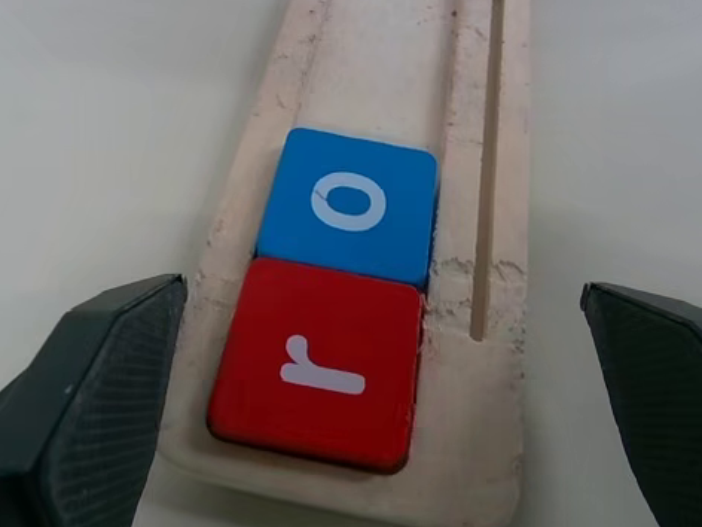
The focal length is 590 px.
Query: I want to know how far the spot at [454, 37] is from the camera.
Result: approx. 149 mm
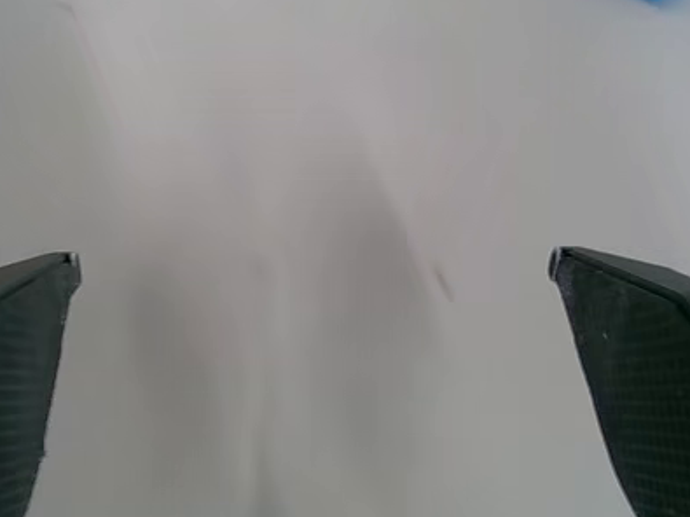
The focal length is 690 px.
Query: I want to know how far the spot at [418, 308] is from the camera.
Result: approx. 159 mm
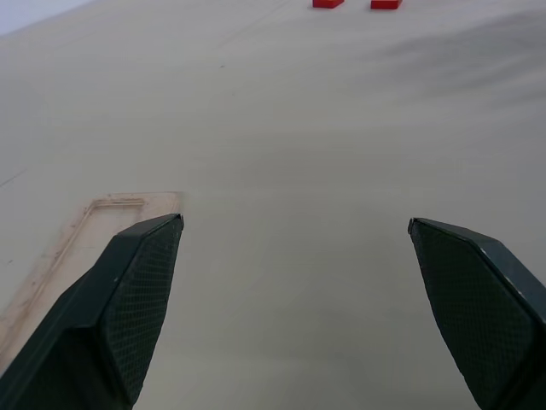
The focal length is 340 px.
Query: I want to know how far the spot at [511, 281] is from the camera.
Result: approx. 62 mm
